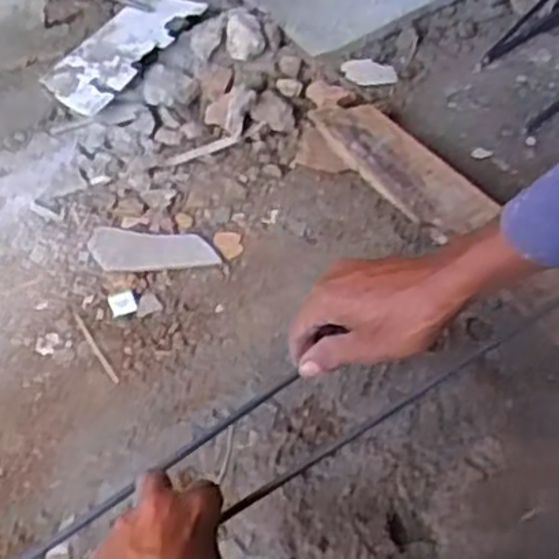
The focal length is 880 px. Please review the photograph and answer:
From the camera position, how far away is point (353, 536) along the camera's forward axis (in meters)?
0.711

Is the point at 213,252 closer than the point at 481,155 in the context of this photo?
Yes

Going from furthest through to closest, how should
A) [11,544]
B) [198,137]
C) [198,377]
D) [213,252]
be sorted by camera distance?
[198,137] > [213,252] > [198,377] > [11,544]

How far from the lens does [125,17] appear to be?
1.023m

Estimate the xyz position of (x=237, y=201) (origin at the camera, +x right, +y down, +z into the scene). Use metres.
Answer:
(-0.043, -0.079, 0.889)

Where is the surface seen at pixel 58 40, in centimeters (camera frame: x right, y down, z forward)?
(-25.7, -27.7, 100.4)

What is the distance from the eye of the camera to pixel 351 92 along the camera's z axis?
985 mm

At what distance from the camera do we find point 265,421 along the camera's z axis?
29.26 inches

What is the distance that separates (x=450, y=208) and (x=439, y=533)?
29.6 centimetres

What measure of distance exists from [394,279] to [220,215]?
0.305 metres

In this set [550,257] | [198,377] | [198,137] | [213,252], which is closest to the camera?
[550,257]

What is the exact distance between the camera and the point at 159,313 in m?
0.814

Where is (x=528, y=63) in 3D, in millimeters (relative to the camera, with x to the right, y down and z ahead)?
(291, -253, 1029)

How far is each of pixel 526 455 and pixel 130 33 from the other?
62.2 centimetres

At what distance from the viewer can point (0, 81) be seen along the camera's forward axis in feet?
3.178

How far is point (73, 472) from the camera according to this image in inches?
28.52

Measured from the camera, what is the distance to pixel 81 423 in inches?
29.55

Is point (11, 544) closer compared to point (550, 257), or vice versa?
point (550, 257)

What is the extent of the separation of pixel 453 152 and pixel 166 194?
1.021 feet

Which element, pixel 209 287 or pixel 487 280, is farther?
pixel 209 287

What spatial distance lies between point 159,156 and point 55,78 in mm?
158

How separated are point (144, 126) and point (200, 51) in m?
0.129

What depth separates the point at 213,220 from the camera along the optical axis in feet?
2.860
